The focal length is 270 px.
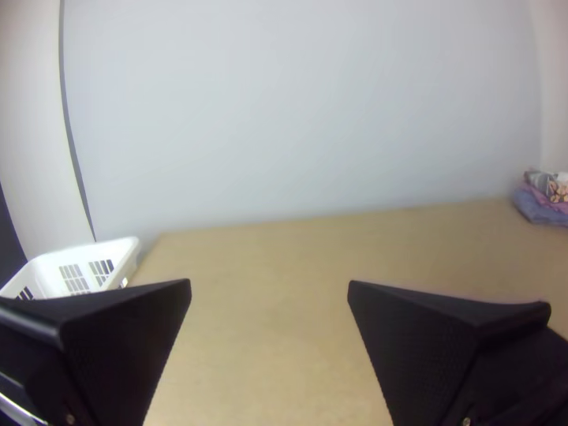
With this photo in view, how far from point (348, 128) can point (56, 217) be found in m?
1.102

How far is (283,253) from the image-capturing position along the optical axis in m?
0.474

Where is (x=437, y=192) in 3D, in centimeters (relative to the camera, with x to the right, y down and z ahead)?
(51.0, -6.8, 80.1)

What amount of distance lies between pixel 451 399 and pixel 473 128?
97.4cm

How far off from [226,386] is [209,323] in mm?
103

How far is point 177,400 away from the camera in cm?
21.0

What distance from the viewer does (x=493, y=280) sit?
12.70 inches

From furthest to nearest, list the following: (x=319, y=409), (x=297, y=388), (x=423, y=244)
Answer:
1. (x=423, y=244)
2. (x=297, y=388)
3. (x=319, y=409)

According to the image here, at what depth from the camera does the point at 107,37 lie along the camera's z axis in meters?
0.589

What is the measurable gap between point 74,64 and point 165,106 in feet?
1.358

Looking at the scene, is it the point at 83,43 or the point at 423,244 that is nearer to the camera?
the point at 423,244

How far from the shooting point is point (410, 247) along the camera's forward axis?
451 millimetres

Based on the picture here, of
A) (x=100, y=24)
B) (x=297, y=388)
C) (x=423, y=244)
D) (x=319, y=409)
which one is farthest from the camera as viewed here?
(x=100, y=24)

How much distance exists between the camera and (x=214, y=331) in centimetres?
30.6

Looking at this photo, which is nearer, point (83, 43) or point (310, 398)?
point (310, 398)

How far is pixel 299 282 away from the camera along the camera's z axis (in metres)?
0.390

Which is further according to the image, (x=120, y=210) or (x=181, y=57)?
(x=120, y=210)

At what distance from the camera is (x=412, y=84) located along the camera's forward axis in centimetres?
68.5

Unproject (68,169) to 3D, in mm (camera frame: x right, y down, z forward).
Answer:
(-755, -160, 728)

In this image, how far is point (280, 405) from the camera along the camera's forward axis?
0.684 ft

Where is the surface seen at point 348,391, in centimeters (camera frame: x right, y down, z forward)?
(6.4, 17.0, 21.5)

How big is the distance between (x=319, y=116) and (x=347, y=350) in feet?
2.018

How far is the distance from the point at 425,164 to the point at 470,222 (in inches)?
12.25
